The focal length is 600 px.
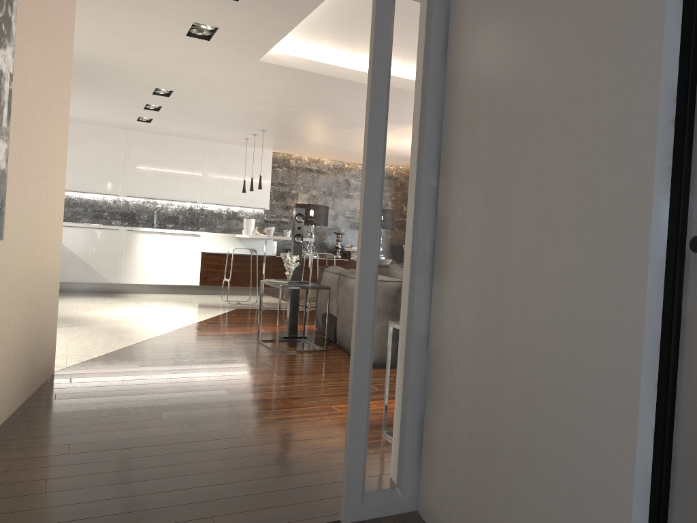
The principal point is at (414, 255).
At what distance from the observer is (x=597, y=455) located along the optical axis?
1194mm

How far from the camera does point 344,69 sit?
566 cm

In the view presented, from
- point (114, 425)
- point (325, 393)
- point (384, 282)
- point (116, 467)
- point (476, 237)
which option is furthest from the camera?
point (325, 393)

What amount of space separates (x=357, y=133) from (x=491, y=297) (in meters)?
6.96

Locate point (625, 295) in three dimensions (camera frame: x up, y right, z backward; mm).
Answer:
(-77, 403, -1145)

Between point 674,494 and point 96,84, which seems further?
point 96,84

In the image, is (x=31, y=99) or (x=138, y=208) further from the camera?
(x=138, y=208)

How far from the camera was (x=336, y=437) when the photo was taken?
9.48 ft

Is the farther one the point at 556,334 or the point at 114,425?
the point at 114,425

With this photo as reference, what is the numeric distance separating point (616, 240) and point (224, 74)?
5384mm

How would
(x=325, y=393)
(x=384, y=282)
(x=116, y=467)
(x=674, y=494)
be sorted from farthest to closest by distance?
(x=325, y=393) → (x=116, y=467) → (x=384, y=282) → (x=674, y=494)

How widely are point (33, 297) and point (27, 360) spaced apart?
33cm

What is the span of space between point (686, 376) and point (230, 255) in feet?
30.6

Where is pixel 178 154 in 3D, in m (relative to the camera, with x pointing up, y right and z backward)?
(1.61, -3.78, -9.60)

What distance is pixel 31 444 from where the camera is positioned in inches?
99.9

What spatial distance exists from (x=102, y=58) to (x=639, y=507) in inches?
234

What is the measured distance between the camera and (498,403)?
5.25ft

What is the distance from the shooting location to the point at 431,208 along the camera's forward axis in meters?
2.12

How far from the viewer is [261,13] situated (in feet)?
13.7

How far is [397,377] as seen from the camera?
209 centimetres

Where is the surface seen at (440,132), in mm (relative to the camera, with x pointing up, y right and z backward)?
(436, 94, -2124)

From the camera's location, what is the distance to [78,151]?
890cm

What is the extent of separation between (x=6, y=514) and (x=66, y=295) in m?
7.26
